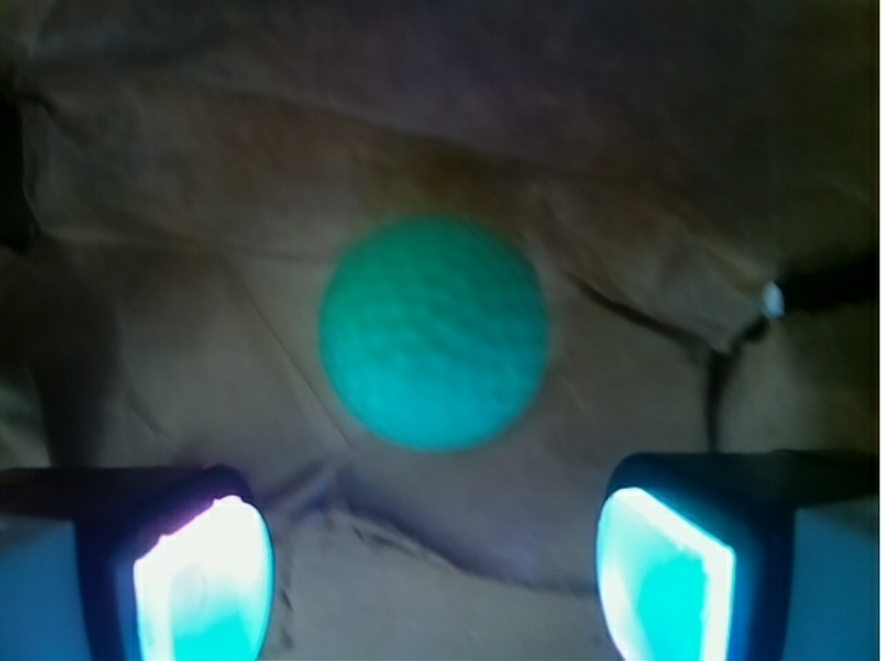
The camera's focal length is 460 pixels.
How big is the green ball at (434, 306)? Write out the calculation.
True size ≈ 3.7 cm
Edges: (434, 216), (434, 449)
Apparent size = 449 − 216 = 233 px
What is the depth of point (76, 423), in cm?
8.2
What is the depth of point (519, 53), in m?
0.061
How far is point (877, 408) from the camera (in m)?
0.067
